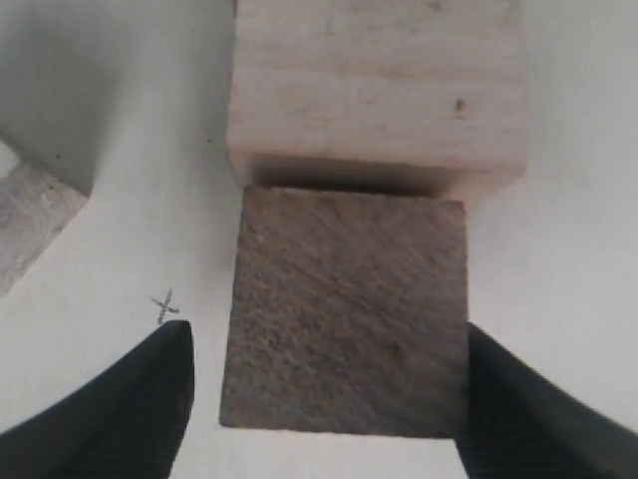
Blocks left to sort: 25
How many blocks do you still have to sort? There are 25 blocks left to sort.
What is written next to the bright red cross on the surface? The cross is dark, not bright red
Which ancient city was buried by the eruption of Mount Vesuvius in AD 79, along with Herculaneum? Pompeii
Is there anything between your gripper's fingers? A brown wooden block
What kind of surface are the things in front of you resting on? They are on a plain, pale, off-white surface.
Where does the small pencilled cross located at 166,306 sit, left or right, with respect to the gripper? Left.
